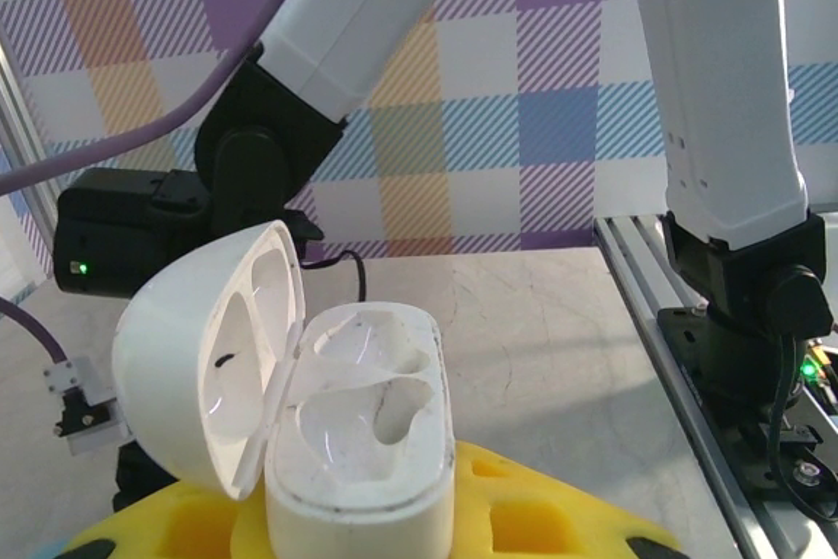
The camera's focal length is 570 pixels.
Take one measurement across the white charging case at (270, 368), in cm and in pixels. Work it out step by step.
Real size ≈ 4.2 cm
Endpoints: (162, 271), (451, 530)
Size in pixels = sqrt((451 - 162)^2 + (530 - 271)^2) = 388 px
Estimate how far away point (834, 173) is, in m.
0.635
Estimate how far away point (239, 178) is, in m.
0.262
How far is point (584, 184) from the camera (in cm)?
69.1
